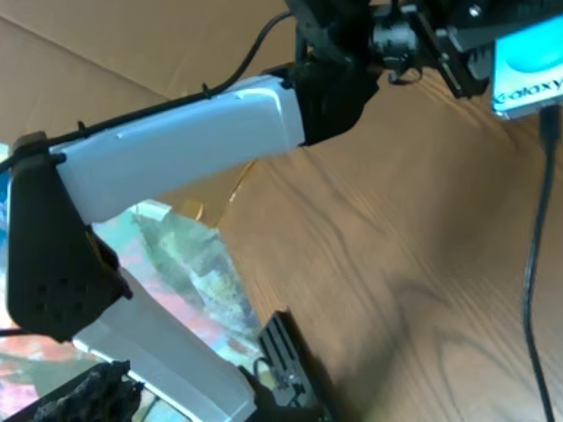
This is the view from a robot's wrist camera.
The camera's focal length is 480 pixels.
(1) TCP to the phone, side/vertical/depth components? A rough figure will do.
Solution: right by 0.12 m, up by 0.04 m and forward by 0.24 m
